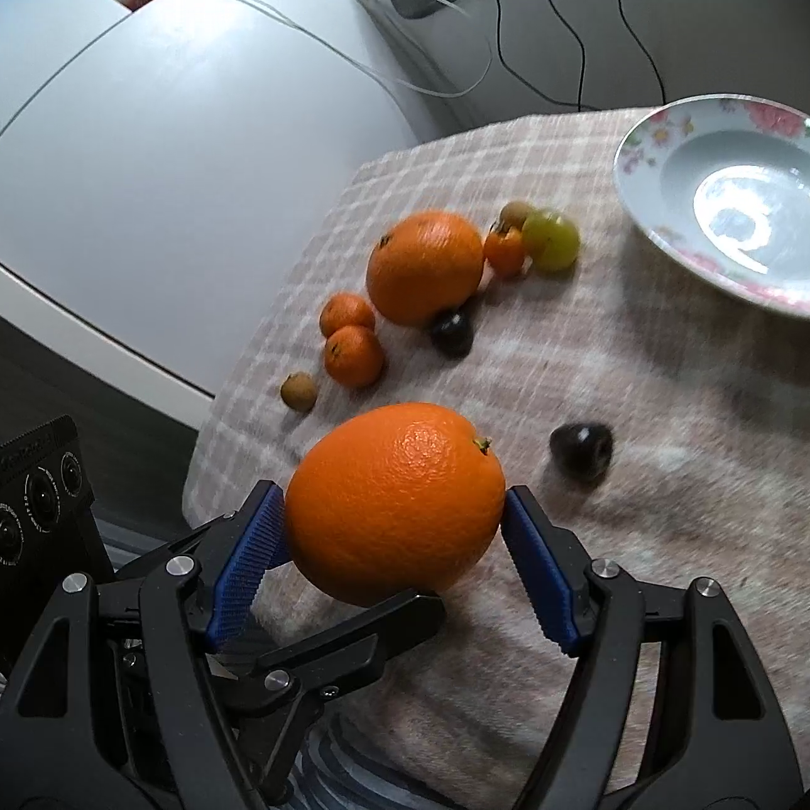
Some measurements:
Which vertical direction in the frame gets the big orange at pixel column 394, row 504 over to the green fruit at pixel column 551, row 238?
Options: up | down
up
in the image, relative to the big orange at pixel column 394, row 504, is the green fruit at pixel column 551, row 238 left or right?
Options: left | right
right
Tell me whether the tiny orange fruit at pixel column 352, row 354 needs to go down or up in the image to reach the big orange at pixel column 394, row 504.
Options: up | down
down
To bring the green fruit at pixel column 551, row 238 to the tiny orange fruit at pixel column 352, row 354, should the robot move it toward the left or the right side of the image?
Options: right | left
left
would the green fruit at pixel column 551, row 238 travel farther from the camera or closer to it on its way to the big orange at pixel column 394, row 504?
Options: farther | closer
closer
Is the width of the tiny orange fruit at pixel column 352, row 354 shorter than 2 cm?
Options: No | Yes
No
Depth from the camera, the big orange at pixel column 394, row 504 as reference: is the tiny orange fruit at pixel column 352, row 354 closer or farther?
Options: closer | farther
farther
